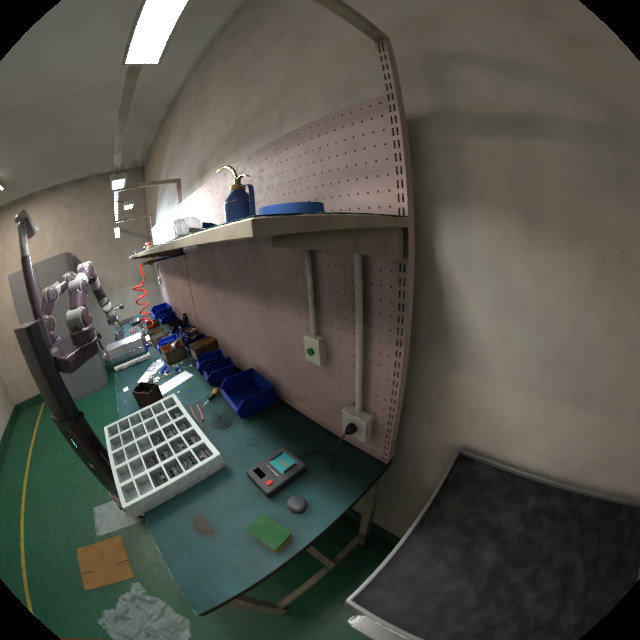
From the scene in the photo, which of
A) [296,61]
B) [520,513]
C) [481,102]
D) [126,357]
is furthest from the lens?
[126,357]

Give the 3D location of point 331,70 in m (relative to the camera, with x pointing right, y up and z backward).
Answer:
(0.031, 0.665, -0.420)

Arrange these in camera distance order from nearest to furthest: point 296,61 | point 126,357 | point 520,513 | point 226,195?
1. point 520,513
2. point 296,61
3. point 226,195
4. point 126,357

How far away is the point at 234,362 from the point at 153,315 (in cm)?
142.5

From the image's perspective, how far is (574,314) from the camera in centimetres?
27.5

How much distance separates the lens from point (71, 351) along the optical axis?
0.666m

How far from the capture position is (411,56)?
287 millimetres

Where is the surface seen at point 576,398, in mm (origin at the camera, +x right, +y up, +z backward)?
(518, -158, -288)

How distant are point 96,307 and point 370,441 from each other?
3.699 m

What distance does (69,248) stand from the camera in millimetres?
1949

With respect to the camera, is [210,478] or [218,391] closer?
[210,478]

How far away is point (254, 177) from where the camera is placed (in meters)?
0.656

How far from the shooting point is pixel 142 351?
1.300 meters

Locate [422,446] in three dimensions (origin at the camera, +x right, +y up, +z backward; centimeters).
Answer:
(30.1, -37.2, -62.1)

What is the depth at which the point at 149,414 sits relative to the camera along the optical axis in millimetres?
809

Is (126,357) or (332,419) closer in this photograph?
(332,419)

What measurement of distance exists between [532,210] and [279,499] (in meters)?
0.866

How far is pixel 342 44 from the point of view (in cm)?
35.9

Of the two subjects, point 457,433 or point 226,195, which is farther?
point 226,195

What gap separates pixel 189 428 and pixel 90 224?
11.012 ft

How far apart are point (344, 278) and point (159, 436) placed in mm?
822

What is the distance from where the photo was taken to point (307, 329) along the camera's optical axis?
70.0 centimetres

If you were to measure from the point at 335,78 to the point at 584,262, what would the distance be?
69.7 centimetres
